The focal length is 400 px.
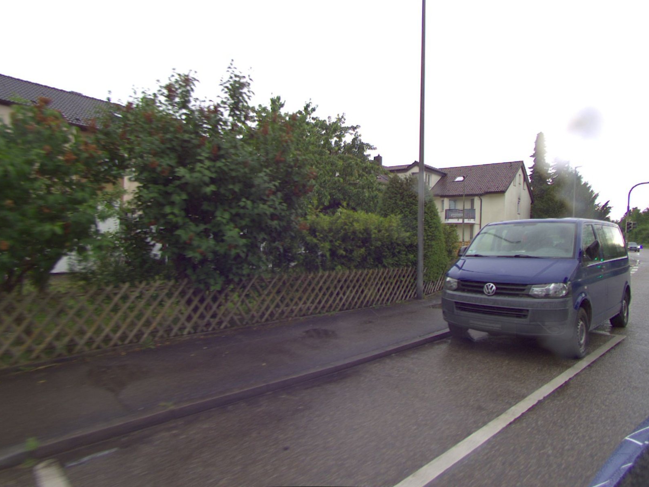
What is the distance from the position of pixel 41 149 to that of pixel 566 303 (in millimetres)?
6648

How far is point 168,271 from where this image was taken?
6.27m

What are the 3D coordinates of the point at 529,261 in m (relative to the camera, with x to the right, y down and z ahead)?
(2.89, 0.24, 5.75)

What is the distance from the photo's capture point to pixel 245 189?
248 inches

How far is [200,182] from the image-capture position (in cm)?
546

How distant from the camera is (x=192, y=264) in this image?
243 inches

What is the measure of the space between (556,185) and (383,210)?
4184 centimetres

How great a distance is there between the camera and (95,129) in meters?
5.46

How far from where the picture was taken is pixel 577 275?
538 cm

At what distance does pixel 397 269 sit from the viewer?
9852 mm

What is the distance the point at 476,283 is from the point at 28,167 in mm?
5913

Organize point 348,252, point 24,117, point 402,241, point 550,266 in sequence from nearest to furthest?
point 24,117 → point 550,266 → point 348,252 → point 402,241

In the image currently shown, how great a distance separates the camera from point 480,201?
40.4m

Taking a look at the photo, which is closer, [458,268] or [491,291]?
[491,291]

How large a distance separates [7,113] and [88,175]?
3.46 feet

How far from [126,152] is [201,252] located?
5.76 feet

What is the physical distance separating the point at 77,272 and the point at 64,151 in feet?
5.43

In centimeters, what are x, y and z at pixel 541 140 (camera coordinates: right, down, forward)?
(2618, -1201, 4915)

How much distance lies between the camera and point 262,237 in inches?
289

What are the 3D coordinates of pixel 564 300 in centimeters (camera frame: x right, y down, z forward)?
(302, 69, 518)

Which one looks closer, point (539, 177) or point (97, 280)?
point (97, 280)

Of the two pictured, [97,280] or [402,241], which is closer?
[97,280]

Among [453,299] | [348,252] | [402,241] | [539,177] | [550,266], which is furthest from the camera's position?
[539,177]
